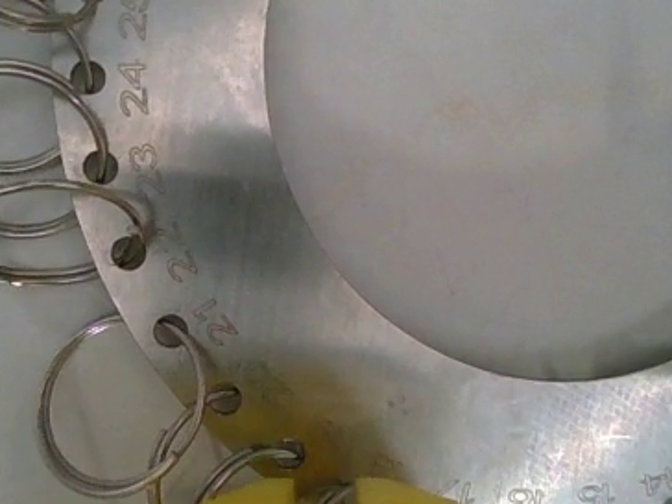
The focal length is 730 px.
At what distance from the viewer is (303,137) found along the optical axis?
0.329ft

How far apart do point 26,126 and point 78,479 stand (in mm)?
47

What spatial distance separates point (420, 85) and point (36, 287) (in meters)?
0.059

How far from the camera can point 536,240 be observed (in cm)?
10.8

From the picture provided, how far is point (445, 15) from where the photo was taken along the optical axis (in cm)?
10.3

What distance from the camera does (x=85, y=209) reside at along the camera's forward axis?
9.5 centimetres

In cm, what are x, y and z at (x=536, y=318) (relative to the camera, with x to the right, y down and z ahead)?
(3.0, 1.0, 10.8)

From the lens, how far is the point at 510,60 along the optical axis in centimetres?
10.5

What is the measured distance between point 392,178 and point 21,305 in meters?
0.053

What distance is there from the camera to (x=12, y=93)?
0.305 ft

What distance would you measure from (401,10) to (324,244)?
0.035 metres

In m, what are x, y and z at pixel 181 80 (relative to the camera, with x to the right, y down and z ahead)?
(-0.021, -0.023, 0.096)

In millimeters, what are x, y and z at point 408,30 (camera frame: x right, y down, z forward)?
(10, -31, 102)

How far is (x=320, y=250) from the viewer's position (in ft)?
0.331

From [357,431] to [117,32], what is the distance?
0.207ft

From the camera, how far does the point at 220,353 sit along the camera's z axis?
9.9 centimetres

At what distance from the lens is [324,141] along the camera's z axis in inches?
3.97

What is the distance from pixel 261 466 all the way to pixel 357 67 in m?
0.056
